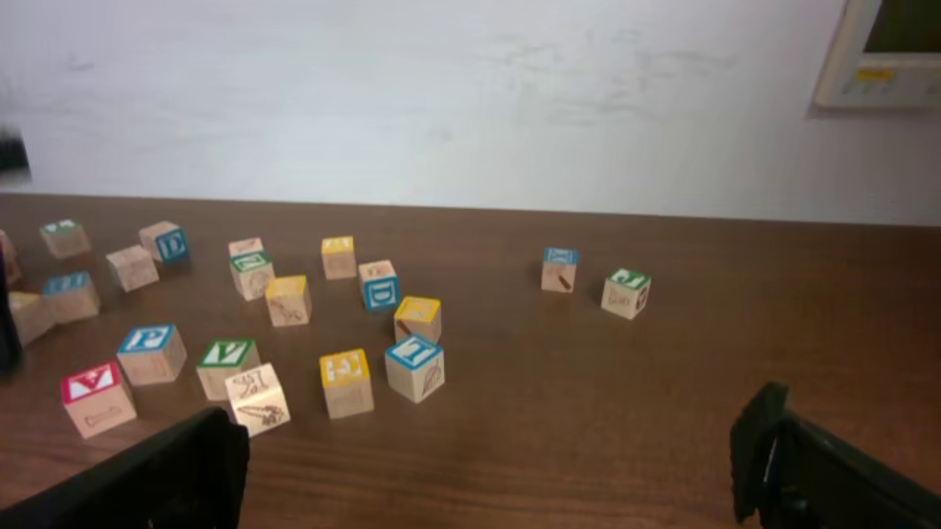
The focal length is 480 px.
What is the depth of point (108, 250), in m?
0.538
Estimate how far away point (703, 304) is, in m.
0.435
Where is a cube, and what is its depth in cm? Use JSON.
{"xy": [344, 366], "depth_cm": 31.9}
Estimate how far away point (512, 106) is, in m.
0.575
